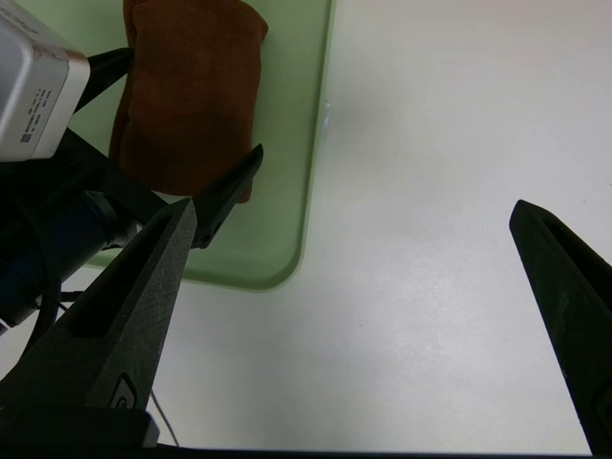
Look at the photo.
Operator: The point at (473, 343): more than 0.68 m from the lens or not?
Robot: no
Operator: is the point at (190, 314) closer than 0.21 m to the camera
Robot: no
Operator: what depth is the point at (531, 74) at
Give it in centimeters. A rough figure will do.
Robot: ~28 cm
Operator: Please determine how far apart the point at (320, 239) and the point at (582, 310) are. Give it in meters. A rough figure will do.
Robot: ~0.23 m
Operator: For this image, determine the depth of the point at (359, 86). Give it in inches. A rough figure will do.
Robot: ~11 in
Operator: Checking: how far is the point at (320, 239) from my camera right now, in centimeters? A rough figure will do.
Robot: ~30 cm
